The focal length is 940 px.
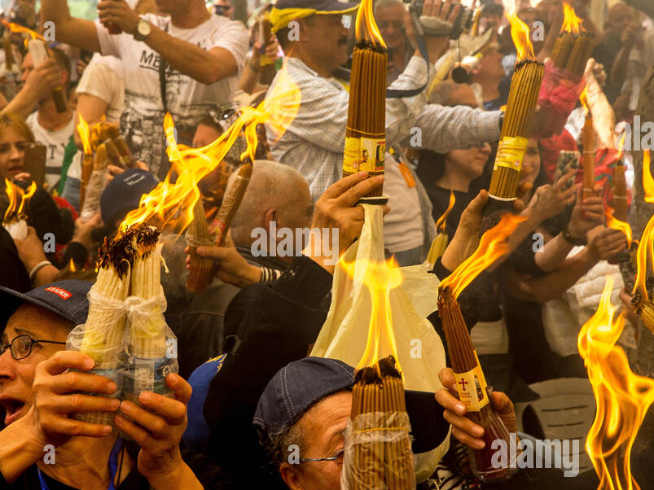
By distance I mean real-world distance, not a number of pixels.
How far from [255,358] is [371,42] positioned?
3.29ft

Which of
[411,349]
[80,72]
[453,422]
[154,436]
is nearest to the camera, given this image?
[154,436]

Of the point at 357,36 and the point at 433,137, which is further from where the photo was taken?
the point at 433,137

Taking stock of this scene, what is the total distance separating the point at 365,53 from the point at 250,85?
110 inches

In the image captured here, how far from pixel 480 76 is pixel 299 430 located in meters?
4.07

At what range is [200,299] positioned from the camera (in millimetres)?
3830

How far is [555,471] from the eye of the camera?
2952mm

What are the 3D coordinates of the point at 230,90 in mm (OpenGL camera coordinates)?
(-536, 852, -5190)

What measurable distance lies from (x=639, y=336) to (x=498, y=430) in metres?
1.75

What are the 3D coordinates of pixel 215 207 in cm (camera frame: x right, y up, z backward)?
(-50, 17, -421)

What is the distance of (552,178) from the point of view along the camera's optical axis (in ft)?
16.2

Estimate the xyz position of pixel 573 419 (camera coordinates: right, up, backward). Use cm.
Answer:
(108, -77, -411)

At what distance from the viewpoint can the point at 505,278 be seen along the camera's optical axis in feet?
15.0

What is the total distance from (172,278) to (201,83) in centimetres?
159

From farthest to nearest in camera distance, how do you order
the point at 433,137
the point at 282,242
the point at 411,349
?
the point at 433,137 > the point at 282,242 > the point at 411,349

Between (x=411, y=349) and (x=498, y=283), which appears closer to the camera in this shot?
(x=411, y=349)

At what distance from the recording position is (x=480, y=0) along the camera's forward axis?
5762 millimetres

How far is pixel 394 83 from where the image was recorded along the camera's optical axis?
4418 mm

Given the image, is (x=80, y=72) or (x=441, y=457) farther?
(x=80, y=72)

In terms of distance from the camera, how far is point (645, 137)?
164 inches

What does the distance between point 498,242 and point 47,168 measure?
3.40 meters

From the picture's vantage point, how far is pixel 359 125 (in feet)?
8.72

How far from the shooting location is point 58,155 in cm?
563
